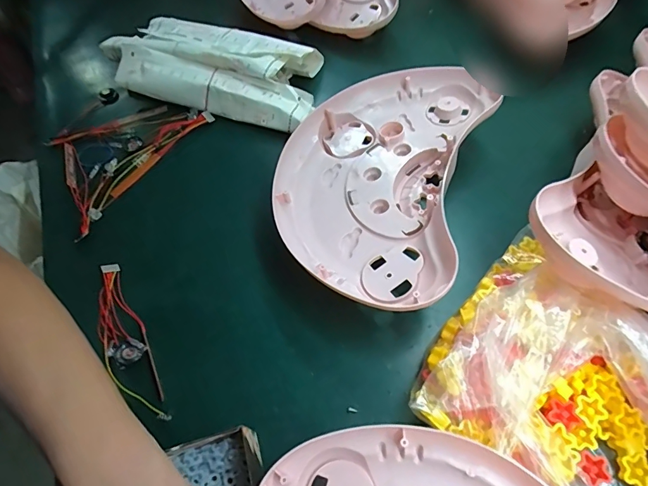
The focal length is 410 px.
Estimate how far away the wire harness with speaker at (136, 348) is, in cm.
42.1
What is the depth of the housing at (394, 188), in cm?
48.2
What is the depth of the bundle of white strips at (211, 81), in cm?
59.8
